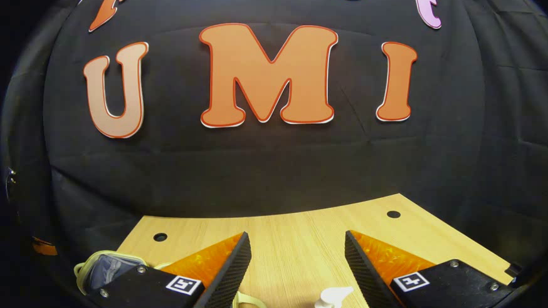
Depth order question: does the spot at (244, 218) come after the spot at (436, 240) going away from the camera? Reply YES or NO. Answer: YES
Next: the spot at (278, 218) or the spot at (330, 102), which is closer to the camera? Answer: spot at (330, 102)
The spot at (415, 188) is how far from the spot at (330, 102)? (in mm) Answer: 643
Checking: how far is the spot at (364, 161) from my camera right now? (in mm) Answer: 639
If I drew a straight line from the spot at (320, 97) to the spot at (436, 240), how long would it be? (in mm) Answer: 640
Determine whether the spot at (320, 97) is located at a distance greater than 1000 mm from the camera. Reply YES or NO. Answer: NO
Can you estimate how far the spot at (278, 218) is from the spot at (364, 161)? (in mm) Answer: 379
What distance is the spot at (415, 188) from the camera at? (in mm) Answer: 750
